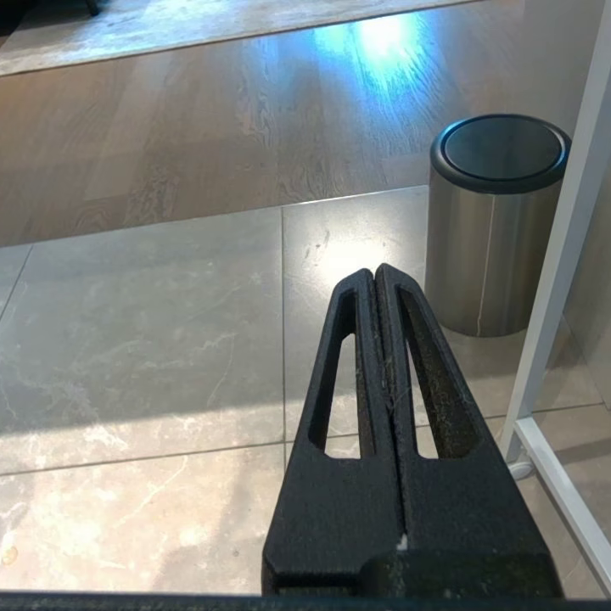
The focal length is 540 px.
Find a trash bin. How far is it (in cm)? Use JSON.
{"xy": [496, 151], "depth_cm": 78.8}
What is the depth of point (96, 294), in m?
1.113
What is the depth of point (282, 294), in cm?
105.1
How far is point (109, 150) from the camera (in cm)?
147.5
